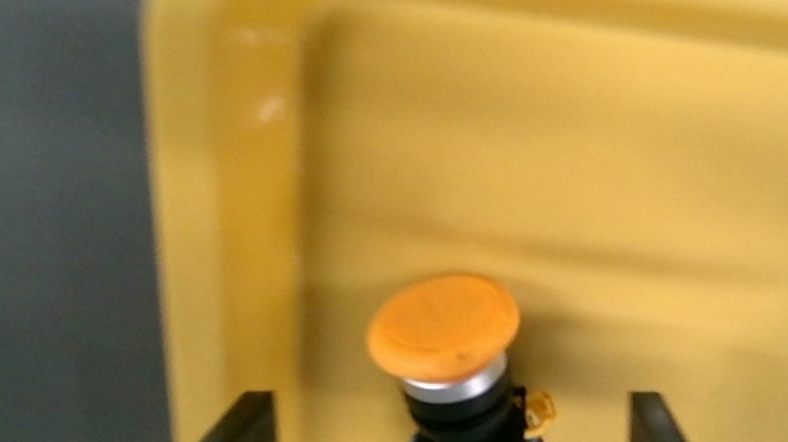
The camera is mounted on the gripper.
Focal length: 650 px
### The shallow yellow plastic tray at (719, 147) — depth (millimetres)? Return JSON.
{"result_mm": 166}

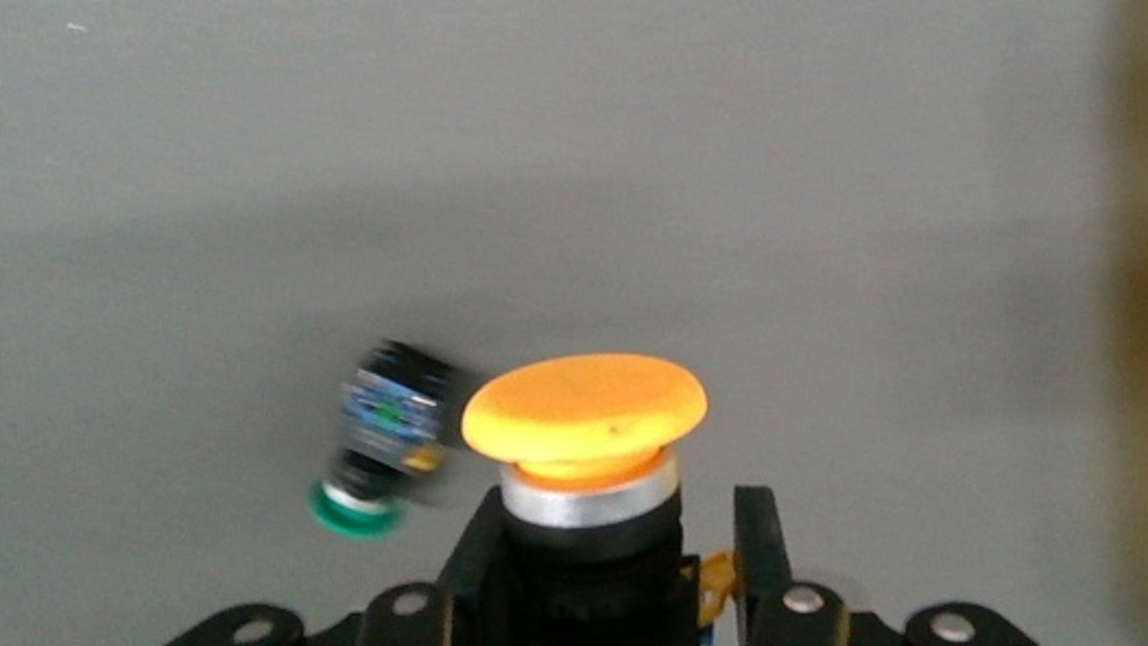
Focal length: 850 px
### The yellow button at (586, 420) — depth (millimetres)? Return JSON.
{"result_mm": 127}

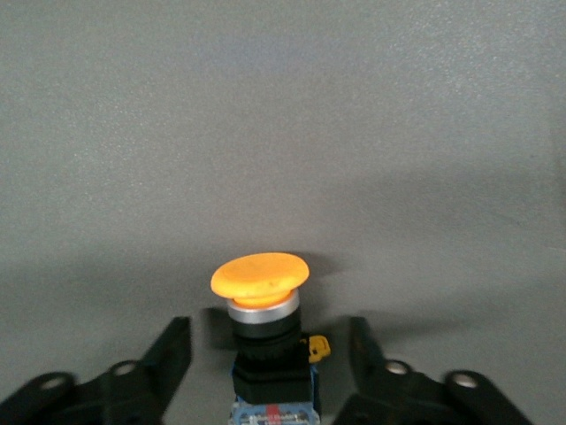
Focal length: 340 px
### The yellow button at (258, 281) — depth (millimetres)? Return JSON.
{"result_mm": 133}

